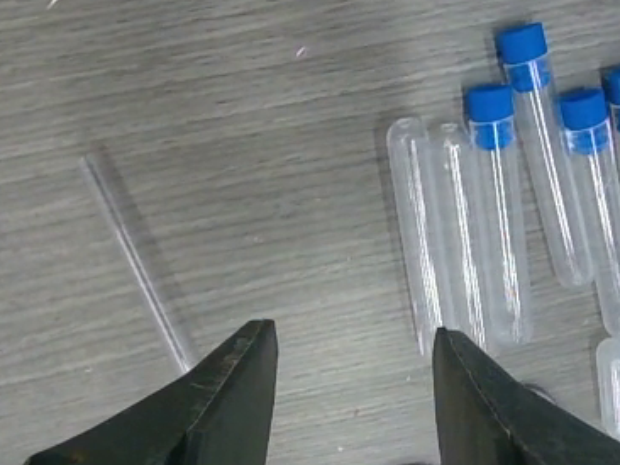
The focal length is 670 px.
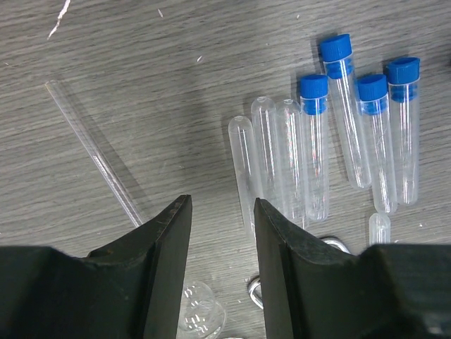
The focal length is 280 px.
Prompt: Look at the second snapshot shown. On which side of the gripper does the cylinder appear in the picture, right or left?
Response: right

